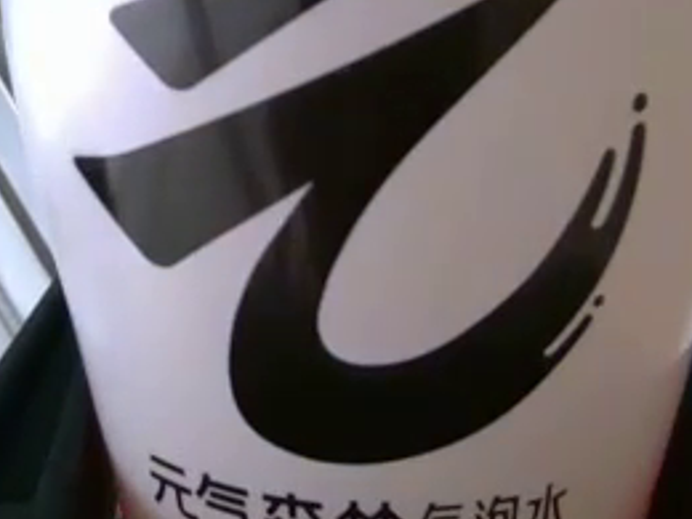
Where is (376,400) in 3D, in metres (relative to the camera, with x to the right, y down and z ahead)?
(0.002, 0.011, 0.069)

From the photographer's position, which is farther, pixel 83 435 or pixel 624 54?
pixel 83 435

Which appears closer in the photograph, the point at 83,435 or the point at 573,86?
the point at 573,86

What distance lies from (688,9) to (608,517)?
0.047 metres

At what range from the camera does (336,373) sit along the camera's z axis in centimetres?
6.8

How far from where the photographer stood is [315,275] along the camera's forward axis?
0.064 metres

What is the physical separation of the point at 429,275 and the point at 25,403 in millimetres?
49

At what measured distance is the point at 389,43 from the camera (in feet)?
0.187

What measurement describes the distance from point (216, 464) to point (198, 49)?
0.117 feet

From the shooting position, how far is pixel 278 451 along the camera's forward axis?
0.234 ft

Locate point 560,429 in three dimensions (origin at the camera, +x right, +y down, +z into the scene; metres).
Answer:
(0.018, 0.014, 0.073)

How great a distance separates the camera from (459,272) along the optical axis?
0.211ft

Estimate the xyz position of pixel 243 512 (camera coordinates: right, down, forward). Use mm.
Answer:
(-9, 22, 75)

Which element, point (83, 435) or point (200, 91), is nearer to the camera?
point (200, 91)

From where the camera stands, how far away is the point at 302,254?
6.3 cm

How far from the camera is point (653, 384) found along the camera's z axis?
7.7cm

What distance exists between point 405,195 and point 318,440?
2.2 cm

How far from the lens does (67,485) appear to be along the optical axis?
0.079 meters

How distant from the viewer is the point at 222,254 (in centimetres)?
6.4

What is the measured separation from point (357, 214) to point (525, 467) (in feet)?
0.091
